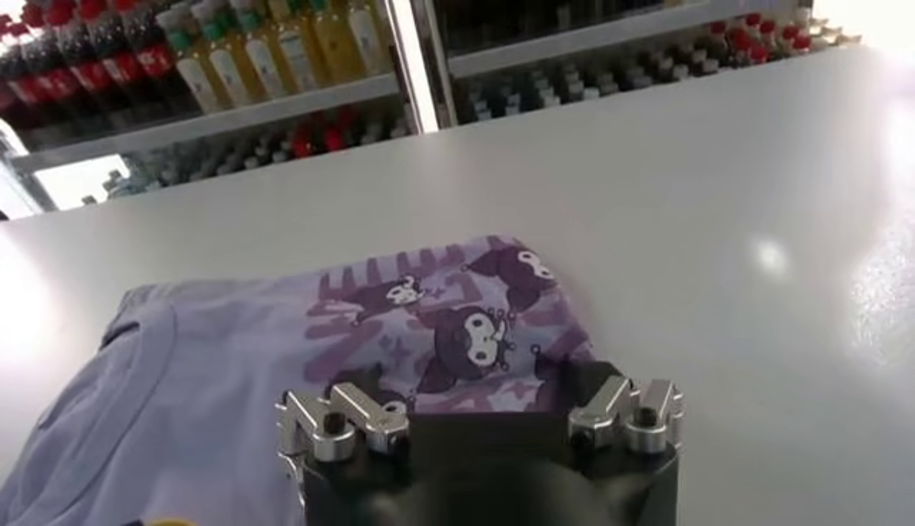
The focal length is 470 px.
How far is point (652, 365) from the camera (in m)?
0.209
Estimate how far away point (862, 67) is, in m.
0.394
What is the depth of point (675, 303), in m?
0.234
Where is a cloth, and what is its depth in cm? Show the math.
Pixel: (443, 326)
Endpoints: (34, 432), (590, 352)
Apparent size = sqrt((590 - 34)**2 + (432 - 352)**2) = 562 px
Real size ~ 28.1 cm
Distance from the camera = focal length * real size / apparent size = 470 * 28.1 / 562 = 23.5 cm
